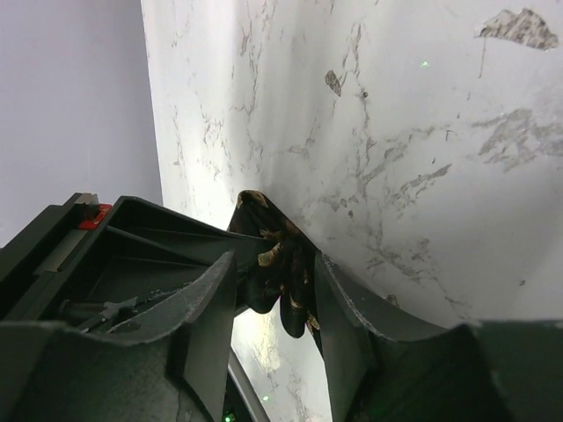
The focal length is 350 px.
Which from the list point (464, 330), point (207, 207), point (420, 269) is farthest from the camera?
point (207, 207)

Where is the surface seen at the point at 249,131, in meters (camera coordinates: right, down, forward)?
(-0.017, -0.045, 0.193)

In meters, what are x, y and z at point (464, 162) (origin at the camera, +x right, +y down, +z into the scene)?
(0.049, -0.013, 0.090)

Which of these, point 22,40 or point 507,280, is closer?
point 507,280

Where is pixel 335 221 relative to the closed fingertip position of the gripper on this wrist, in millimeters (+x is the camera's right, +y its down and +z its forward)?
(25, -16, -4)

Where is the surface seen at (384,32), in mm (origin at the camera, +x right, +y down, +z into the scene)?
(31, -53, 102)

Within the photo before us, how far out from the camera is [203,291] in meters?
0.099

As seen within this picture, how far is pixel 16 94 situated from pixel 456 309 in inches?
17.36

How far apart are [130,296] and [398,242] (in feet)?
0.341

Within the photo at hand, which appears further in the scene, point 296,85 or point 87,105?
point 87,105

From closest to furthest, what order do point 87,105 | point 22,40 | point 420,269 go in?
point 420,269
point 22,40
point 87,105

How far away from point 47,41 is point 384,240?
39.6 centimetres

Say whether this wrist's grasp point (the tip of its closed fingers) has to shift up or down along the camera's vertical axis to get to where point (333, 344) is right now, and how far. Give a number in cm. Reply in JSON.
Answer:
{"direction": "down", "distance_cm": 1.8}

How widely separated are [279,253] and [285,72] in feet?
0.272

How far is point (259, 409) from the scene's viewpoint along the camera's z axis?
310mm

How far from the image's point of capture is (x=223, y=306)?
0.379 ft

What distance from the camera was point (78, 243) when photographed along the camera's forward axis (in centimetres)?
14.2

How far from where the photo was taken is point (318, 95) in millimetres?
135

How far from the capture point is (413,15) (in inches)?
3.65

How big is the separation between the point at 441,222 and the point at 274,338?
0.166m

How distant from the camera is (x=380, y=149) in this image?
11.4 centimetres

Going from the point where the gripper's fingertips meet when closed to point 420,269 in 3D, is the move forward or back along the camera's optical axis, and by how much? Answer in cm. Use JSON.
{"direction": "back", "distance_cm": 3.8}

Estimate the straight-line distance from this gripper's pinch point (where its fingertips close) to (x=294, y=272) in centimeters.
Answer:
2.0

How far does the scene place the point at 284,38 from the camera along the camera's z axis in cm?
14.5

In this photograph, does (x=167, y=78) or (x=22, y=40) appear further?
(x=22, y=40)

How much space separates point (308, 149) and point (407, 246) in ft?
0.198

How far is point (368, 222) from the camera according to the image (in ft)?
0.419
